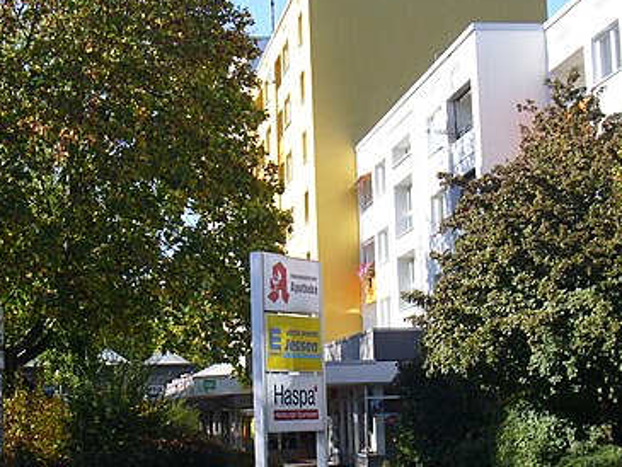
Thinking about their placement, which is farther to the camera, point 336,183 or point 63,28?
point 336,183

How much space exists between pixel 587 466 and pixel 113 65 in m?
11.2

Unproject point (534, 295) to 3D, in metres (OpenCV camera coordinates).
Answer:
(3.34, 0.94, 19.41)

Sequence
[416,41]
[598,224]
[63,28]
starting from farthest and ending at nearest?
[416,41]
[63,28]
[598,224]

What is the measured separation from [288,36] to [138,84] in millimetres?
32900

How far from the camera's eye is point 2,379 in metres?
25.4

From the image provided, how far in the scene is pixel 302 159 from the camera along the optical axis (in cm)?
5380

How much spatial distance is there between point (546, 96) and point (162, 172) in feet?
50.2

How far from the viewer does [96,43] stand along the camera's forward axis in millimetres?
23105

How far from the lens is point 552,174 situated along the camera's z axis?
20275mm

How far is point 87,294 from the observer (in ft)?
76.7

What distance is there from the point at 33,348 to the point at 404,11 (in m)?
28.2

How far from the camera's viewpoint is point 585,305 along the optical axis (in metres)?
18.5

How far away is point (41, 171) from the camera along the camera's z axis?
2357 centimetres

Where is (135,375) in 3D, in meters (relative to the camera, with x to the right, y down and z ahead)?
(-3.64, 2.95, 26.12)

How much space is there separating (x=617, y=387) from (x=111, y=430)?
1024cm

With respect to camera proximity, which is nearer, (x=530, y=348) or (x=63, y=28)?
(x=530, y=348)

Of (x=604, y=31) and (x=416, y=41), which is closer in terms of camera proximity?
(x=604, y=31)

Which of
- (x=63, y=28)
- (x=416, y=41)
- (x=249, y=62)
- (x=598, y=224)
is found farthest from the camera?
(x=416, y=41)

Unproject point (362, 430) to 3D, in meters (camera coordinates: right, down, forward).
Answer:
(1.69, 6.56, 42.48)

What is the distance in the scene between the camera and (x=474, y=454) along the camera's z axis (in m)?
24.2

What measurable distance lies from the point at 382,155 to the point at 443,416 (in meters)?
18.6

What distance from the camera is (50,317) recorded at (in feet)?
81.7
